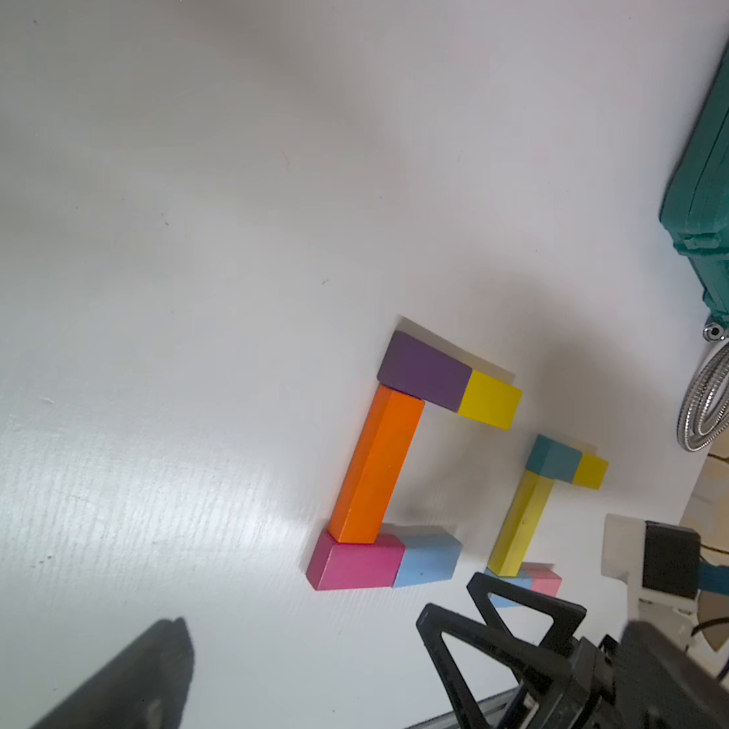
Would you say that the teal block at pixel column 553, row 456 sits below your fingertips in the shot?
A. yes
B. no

B

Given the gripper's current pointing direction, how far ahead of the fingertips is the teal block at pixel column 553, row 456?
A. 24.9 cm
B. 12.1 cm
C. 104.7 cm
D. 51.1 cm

A

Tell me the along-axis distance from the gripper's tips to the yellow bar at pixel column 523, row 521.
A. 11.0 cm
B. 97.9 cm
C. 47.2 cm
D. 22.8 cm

D

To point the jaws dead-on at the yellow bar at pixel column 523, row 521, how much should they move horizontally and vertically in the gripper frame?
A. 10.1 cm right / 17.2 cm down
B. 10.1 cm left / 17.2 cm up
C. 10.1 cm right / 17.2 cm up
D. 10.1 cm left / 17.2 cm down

A

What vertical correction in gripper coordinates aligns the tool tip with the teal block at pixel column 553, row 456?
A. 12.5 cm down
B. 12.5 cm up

A

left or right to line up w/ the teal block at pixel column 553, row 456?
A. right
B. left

A

